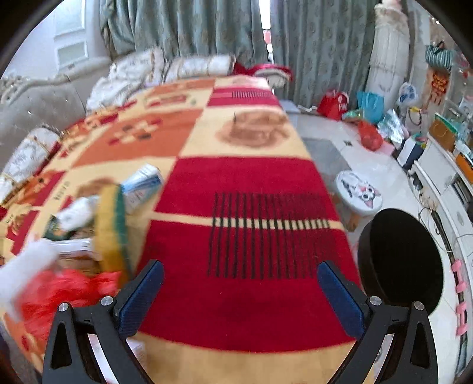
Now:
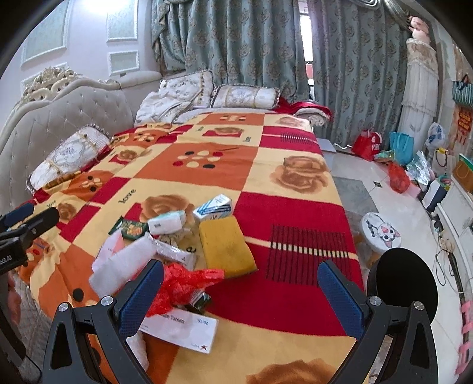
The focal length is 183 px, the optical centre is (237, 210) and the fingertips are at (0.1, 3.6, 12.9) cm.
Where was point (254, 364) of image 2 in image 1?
out of view
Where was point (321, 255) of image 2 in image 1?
[289, 229]
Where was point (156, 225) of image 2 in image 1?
[68, 218]
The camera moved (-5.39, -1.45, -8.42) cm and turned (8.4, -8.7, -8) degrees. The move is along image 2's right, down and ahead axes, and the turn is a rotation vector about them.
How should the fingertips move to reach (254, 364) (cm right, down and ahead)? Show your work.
Same point in image 1: out of view, so can't triangulate
Estimated depth ≈ 15.3 cm
Right of the camera ≈ 1.9 cm
Down from the camera ≈ 17.7 cm
From the fingertips = (right, down, depth) - fingertips = (1.9, 17.7, 15.3) - (0.1, 3.6, 12.9) = (1.8, 14.1, 2.4) cm
Would the fingertips close on that exact spot? no
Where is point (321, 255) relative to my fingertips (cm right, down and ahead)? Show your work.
Same point in image 1: (289, 229)
Lens distortion: too large to triangulate
Estimated depth ≈ 26.4 cm
Right of the camera ≈ 13.4 cm
Down from the camera ≈ 7.3 cm
From the fingertips = (right, down, depth) - fingertips = (13.4, 7.3, 26.4) - (0.1, 3.6, 12.9) = (13.3, 3.7, 13.5) cm
Would the fingertips close on that exact spot? no
